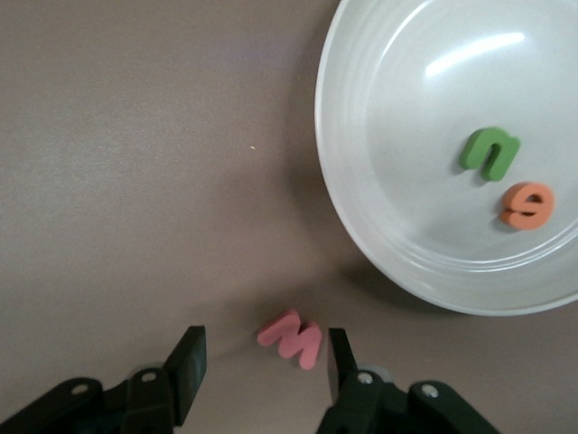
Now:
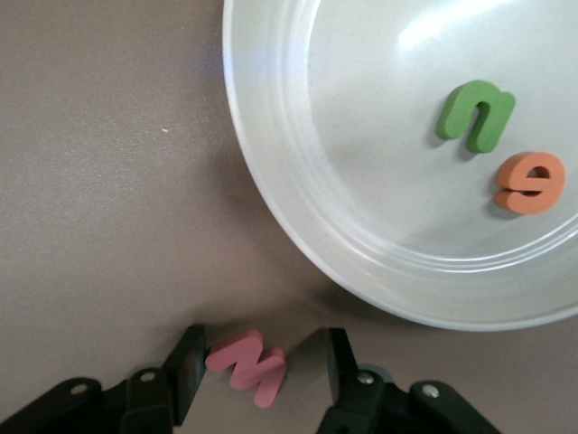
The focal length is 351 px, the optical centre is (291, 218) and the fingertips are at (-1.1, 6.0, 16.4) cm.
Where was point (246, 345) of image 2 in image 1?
[288, 322]
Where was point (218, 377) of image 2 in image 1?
[267, 349]
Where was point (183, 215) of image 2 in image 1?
[252, 216]
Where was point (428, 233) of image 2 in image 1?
[447, 240]
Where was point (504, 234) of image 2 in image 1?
[505, 244]
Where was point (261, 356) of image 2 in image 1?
[300, 329]
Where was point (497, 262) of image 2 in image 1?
[499, 265]
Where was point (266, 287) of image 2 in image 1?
[315, 275]
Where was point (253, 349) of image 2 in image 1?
[293, 324]
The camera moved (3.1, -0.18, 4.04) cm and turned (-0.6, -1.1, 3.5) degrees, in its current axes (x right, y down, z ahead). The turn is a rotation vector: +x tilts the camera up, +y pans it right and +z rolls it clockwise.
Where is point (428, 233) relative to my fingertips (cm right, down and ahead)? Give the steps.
Same point in image 1: (447, 240)
Lens distortion: small
Without the rotation = (447, 240) rotated by (0.6, 1.1, -3.5) degrees = (456, 227)
Disparity in x = 456 - 428 = 28 px
Pixels from centre = 456 - 291 = 165 px
Depth = (focal length * move right - pixels from centre * move ahead) / disparity = (351 * 3.1 - 165 * 4.04) / 28 = (1088.1 - 666.6) / 28 = 421.5 / 28 = 15.1 cm
Right of the camera = (x - centre x) * depth / focal length = (428 - 291) * 15.1 / 351 = 5.9 cm
Down from the camera = (y - centre y) * depth / focal length = (233 - 218) * 15.1 / 351 = 0.6 cm
From the fingertips = (right, down, depth) - fingertips = (5.9, 0.6, 15.1) - (-1.1, 6.0, 16.4) = (7.0, -5.4, -1.3) cm
Between the fingers? no
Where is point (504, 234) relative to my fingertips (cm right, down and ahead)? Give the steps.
Same point in image 1: (505, 244)
Lens distortion: small, but the point shifts too little to triangulate reliably
Depth by eye ≈ 14.8 cm
Right of the camera = (x - centre x) * depth / focal length = (504 - 291) * 14.8 / 351 = 9.0 cm
Down from the camera = (y - centre y) * depth / focal length = (234 - 218) * 14.8 / 351 = 0.7 cm
From the fingertips = (right, down, depth) - fingertips = (9.0, 0.7, 14.8) - (-1.1, 6.0, 16.4) = (10.1, -5.3, -1.6) cm
Between the fingers? no
